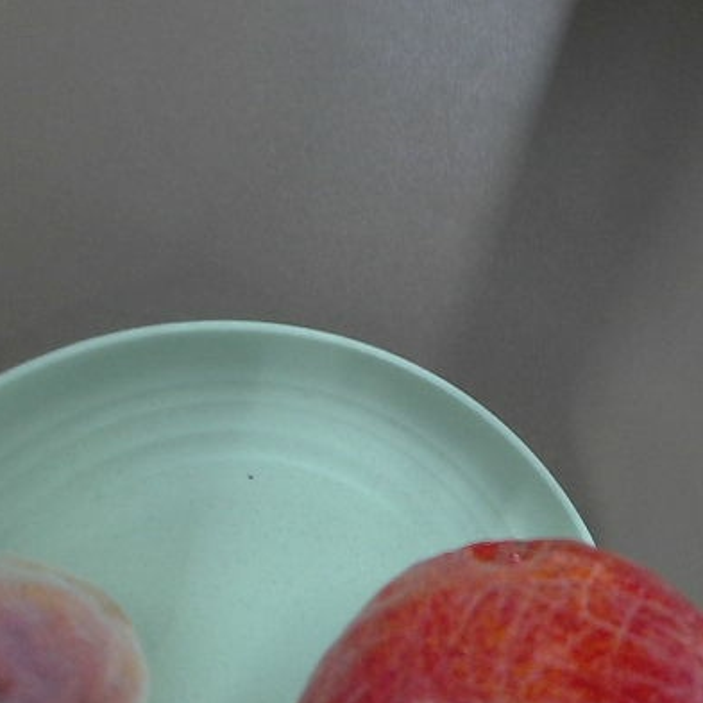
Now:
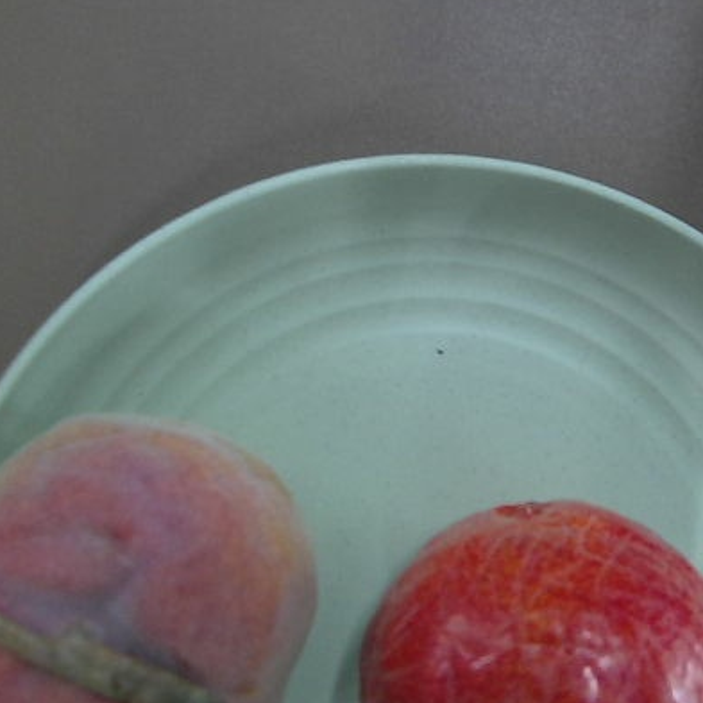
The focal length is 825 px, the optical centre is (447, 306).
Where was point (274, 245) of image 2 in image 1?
[109, 383]
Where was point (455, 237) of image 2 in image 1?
[269, 381]
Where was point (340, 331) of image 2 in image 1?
[164, 457]
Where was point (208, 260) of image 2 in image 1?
[48, 393]
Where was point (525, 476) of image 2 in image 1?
[318, 588]
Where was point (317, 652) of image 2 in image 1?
out of view
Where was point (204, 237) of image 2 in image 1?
[46, 375]
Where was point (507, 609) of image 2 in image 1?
moved
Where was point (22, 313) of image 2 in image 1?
out of view
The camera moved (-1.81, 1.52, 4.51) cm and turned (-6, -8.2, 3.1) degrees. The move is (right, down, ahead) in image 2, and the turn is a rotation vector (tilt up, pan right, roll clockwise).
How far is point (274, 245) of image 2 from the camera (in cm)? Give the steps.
Same point in image 1: (109, 383)
Lens distortion: small
Without the rotation = (109, 383) rotated by (6, 8.2, -3.1) degrees = (244, 309)
Parallax in y = 309 - 245 = 64 px
Pixels from centre = 309 - 306 = 3 px
Depth = (focal length * move down - pixels from centre * move ahead) / parallax = (825 * 1.52 - 3 * 4.51) / 64 = (1254 - 13.53) / 64 = 1240.47 / 64 = 19.4 cm
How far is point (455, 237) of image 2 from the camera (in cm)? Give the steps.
Same point in image 1: (269, 381)
Lens distortion: small
Without the rotation = (269, 381) rotated by (6, 8.2, -3.1) degrees = (392, 300)
Parallax in x = 392 - 455 = -63 px
Pixels from centre = 392 - 447 = -55 px
Depth = (focal length * move right - pixels from centre * move ahead) / parallax = (825 * (-1.81) - (-55) * 4.51) / (-63) = (-1493.25 - (-248.05)) / (-63) = -1245.2 / (-63) = 19.8 cm
